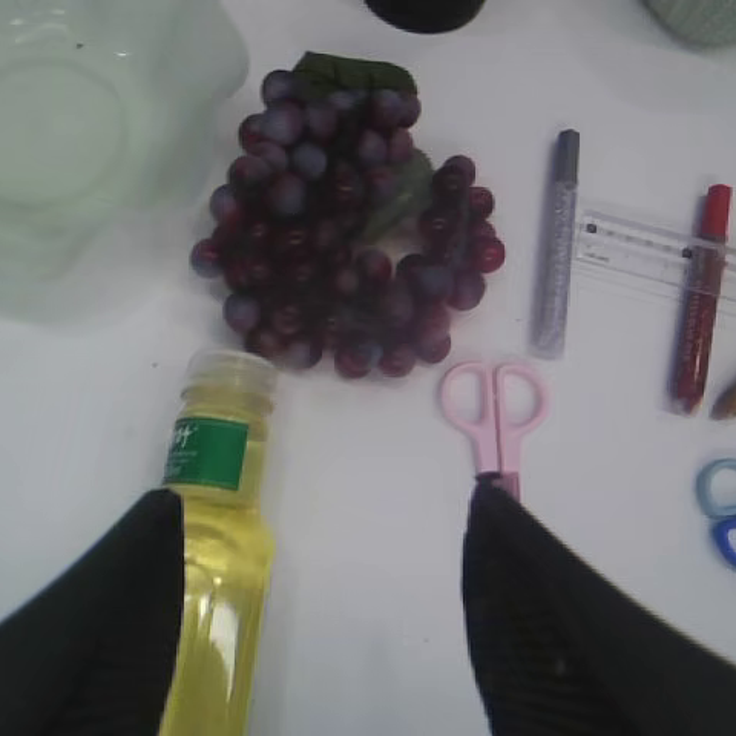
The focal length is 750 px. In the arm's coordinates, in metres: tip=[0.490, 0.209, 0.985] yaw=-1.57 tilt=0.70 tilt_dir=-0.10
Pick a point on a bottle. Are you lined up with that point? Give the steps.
Bottle: pixel (215, 460)
Spot straight below the gripper: (275, 581)
Error right in the picture ≈ -0.026 m
Error up in the picture ≈ 0.044 m
Picture right, in the arm's axes = (cos(yaw), sin(yaw)) = (cos(-1.57), sin(-1.57)) = (0.001, -1.000)
Picture up, in the arm's axes = (-sin(yaw), cos(yaw)) = (1.000, 0.001)
Move = error right × picture right + error up × picture up = -0.026 × (0.001, -1.000) + 0.044 × (1.000, 0.001) = (0.044, 0.026) m
Goal = tip + move = (0.490, 0.209) + (0.044, 0.026) = (0.534, 0.235) m
Distance to move = √(0.044² + 0.026²) = 0.051 m
Lined up (within 0.02 m)? 0.051 ≥ 0.02, so no
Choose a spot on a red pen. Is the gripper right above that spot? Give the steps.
Red pen: pixel (689, 374)
Spot straight below the gripper: (275, 581)
Error right in the picture ≈ 0.200 m
Error up in the picture ≈ 0.099 m
Picture right, in the arm's axes = (cos(yaw), sin(yaw)) = (cos(-1.57), sin(-1.57)) = (0.001, -1.000)
Picture up, in the arm's axes = (-sin(yaw), cos(yaw)) = (1.000, 0.001)
Move = error right × picture right + error up × picture up = 0.200 × (0.001, -1.000) + 0.099 × (1.000, 0.001) = (0.099, -0.200) m
Goal = tip + move = (0.490, 0.209) + (0.099, -0.200) = (0.589, 0.009) m
Distance to move = √(0.099² + (-0.200)²) = 0.223 m
Lined up (within 0.02 m)? 0.223 ≥ 0.02, so no
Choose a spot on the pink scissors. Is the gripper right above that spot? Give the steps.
Pink scissors: pixel (496, 436)
Spot straight below the gripper: (275, 581)
Error right in the picture ≈ 0.105 m
Error up in the picture ≈ 0.068 m
Picture right, in the arm's axes = (cos(yaw), sin(yaw)) = (cos(-1.57), sin(-1.57)) = (0.001, -1.000)
Picture up, in the arm's axes = (-sin(yaw), cos(yaw)) = (1.000, 0.001)
Move = error right × picture right + error up × picture up = 0.105 × (0.001, -1.000) + 0.068 × (1.000, 0.001) = (0.068, -0.105) m
Goal = tip + move = (0.490, 0.209) + (0.068, -0.105) = (0.558, 0.104) m
Distance to move = √(0.068² + (-0.105)²) = 0.125 m
Lined up (within 0.02 m)? 0.125 ≥ 0.02, so no
